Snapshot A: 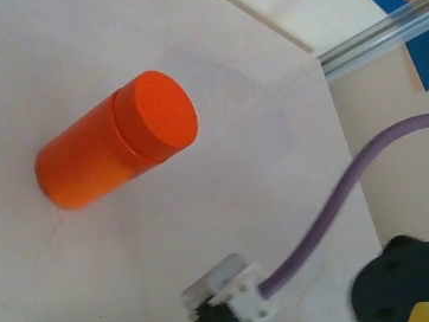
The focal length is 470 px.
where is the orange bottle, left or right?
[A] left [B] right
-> [A]
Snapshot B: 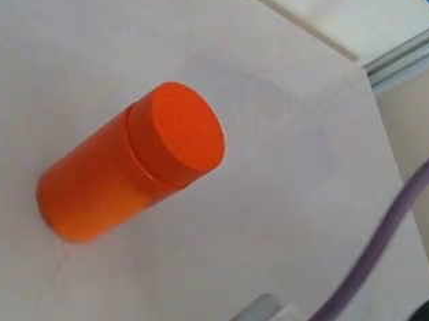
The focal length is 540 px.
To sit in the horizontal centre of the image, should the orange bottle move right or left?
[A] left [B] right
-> [B]
